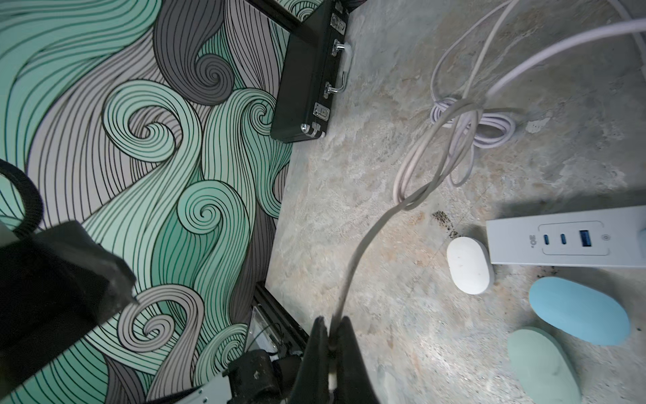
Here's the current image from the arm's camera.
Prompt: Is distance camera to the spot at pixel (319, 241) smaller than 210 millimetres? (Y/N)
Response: N

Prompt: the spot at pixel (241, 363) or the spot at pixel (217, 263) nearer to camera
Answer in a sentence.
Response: Checking the spot at pixel (241, 363) against the spot at pixel (217, 263), the one with less depth is the spot at pixel (241, 363).

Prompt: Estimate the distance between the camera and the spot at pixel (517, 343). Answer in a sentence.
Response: The spot at pixel (517, 343) is at a depth of 213 millimetres.

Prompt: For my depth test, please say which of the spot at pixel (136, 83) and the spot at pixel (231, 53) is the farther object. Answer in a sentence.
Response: Between the spot at pixel (136, 83) and the spot at pixel (231, 53), the greater distance from the camera belongs to the spot at pixel (231, 53).

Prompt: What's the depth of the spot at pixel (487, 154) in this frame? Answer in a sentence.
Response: Relative to the camera, the spot at pixel (487, 154) sits at a depth of 279 millimetres.

